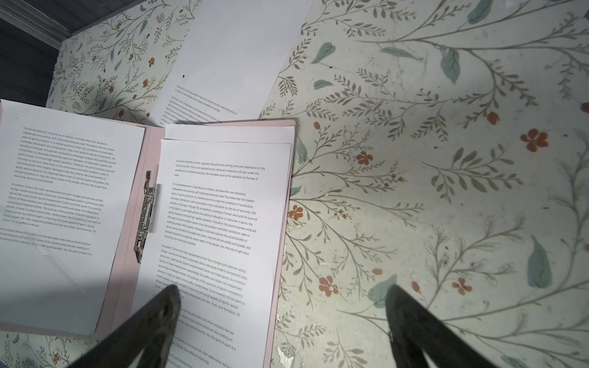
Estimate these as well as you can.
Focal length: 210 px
Find the difference in distance from the camera, the point at 75,127 versus the point at 305,310. Use millimeters.
about 120 millimeters
distance from the point at 263,155 to the point at 305,310? Use millimeters.
about 166 millimeters
Measure how far the point at 75,127 and the point at 127,160 are from each other. Use millimeters.
about 98 millimeters
120 millimeters — is the point at 281,296 closer than that to the camera? True or false?
false
Is the point at 240,180 out past 200 millimeters from the camera? True or false?
true
Measure the point at 82,161 to the point at 240,180, straight line. Use millimeters.
about 275 millimeters
what is distance of the point at 127,160 to the camera
Use millimeters.
about 330 millimeters
Which object lies further away from the lens, the point at 263,155 or the point at 82,161?
the point at 82,161
